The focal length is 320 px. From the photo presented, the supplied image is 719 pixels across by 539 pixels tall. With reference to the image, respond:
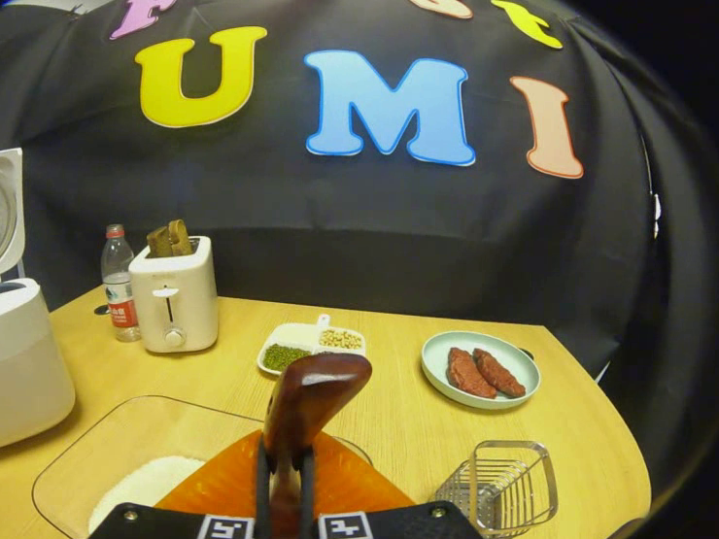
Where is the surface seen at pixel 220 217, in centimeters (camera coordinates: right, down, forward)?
(-29.4, -13.5, 62.3)

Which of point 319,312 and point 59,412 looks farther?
point 319,312

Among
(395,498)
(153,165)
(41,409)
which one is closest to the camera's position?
(395,498)

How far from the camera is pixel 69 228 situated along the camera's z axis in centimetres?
60.6

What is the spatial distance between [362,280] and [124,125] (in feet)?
2.40

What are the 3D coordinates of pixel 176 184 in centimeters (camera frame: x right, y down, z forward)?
(-39.5, -23.2, 59.7)

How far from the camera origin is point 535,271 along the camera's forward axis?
0.66m

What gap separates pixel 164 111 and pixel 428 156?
599 mm

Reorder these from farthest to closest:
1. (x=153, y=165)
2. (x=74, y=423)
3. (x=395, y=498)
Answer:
(x=153, y=165) → (x=74, y=423) → (x=395, y=498)

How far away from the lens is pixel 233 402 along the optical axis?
12.87 inches

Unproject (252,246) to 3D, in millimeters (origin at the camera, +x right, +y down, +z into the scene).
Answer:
(-227, -59, 643)

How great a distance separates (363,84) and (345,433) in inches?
27.60

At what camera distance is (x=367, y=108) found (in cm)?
58.0

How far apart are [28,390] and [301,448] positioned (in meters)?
0.31

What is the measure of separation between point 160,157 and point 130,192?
0.424 feet

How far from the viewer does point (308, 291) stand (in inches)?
26.52

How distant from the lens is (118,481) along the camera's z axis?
0.512 ft

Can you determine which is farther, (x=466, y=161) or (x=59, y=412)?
(x=466, y=161)

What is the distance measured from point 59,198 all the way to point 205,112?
545 mm

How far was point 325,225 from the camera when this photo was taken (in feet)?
2.09

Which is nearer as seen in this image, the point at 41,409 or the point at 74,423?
the point at 41,409

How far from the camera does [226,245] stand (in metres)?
0.64

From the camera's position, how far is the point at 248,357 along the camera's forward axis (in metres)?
0.43
